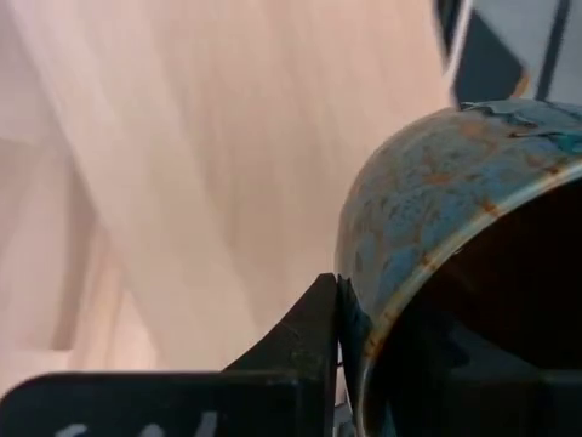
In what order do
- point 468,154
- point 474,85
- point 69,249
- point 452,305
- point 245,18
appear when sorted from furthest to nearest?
point 474,85
point 69,249
point 245,18
point 452,305
point 468,154

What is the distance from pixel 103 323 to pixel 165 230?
7.06 inches

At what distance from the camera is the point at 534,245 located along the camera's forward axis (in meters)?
0.134

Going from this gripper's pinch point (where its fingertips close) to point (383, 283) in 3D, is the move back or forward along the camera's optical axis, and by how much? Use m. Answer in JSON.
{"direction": "back", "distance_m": 0.032}

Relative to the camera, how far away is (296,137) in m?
0.204

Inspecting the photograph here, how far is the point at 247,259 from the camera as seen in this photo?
0.676 ft

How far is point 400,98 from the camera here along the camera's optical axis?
221 millimetres

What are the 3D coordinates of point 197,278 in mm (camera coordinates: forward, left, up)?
(200, 46, -30)

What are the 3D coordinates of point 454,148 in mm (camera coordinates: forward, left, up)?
(93, -40, 17)

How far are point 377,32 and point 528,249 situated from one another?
0.466ft

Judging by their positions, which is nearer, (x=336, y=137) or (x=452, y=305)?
(x=452, y=305)

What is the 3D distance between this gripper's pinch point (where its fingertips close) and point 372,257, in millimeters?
24

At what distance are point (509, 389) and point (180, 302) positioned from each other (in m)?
0.178

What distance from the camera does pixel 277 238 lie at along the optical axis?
0.209 m

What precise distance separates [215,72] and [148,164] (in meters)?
0.053

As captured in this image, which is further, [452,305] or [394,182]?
[452,305]

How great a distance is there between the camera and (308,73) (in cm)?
20.2

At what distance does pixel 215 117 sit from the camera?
19.2cm

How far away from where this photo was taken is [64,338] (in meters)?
0.319

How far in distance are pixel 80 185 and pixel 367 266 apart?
287 mm

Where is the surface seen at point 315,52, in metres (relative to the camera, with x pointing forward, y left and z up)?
(0.202, -0.013, 0.085)

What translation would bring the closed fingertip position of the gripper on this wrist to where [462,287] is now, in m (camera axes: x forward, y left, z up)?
(0.034, -0.045, -0.006)

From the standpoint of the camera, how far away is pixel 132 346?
1.098ft

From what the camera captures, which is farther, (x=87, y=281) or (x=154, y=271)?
(x=87, y=281)

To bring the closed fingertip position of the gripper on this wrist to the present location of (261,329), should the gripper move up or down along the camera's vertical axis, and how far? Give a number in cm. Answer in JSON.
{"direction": "down", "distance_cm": 4.0}

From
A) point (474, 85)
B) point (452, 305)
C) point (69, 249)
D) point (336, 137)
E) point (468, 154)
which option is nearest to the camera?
point (468, 154)

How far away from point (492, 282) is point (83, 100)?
0.184 metres
